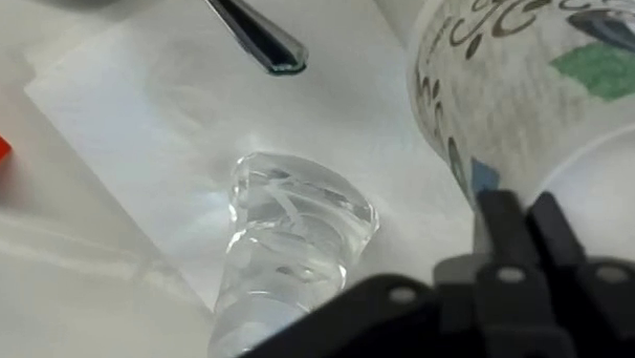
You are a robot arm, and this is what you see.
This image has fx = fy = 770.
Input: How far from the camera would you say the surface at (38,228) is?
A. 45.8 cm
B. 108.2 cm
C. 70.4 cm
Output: A.
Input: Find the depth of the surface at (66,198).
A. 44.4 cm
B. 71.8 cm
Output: A.
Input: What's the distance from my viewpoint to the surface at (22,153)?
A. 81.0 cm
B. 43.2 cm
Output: B.
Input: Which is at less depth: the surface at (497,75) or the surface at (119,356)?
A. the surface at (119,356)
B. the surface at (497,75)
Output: B.
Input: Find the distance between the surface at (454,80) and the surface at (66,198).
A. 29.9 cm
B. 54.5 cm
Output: A.
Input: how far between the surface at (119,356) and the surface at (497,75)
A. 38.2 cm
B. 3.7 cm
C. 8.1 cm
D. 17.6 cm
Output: A.
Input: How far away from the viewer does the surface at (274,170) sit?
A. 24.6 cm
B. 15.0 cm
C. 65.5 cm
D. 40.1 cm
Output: D.
